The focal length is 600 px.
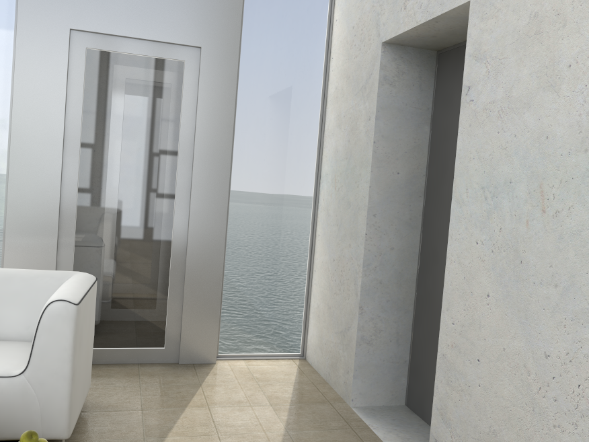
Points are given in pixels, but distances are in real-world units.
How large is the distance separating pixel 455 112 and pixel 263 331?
205cm

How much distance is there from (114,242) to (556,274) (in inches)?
110

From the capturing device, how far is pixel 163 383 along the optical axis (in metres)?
3.64

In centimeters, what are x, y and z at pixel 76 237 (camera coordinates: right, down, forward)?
(-138, 11, 380)

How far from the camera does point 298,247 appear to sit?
169 inches

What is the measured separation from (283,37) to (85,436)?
2779 millimetres

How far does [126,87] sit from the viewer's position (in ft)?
12.5

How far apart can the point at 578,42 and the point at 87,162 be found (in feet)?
9.59

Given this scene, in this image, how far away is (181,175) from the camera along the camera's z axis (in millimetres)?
3927

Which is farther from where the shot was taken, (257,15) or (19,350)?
(257,15)

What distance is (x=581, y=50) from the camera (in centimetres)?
185

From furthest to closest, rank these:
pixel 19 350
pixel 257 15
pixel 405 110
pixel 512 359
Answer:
pixel 257 15, pixel 405 110, pixel 19 350, pixel 512 359

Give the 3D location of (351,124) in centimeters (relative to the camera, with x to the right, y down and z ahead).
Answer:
(36, -60, 372)

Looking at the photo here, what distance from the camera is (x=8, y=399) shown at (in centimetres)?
255

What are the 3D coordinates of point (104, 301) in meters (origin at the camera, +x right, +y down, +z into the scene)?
(-1.23, 0.52, 3.88)

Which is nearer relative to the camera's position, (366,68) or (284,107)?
(366,68)

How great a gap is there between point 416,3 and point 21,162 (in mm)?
2484

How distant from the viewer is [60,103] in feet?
12.0

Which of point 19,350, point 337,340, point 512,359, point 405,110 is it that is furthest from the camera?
point 337,340

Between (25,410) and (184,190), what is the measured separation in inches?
69.1

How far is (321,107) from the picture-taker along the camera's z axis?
4.24 m

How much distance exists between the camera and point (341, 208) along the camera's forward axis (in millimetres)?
3805
